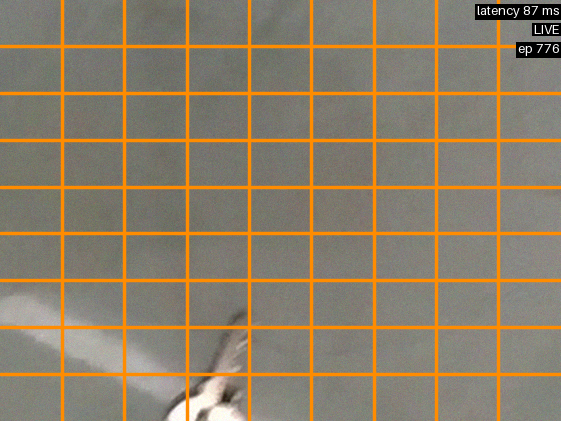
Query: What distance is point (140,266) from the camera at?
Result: 12.6 centimetres
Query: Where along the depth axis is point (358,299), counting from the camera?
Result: 13.4 centimetres
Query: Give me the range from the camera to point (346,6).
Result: 11.6 centimetres
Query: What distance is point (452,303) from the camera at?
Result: 13.8 centimetres
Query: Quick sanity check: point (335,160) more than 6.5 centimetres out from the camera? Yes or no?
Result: yes
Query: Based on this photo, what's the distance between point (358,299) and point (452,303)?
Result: 1.8 centimetres
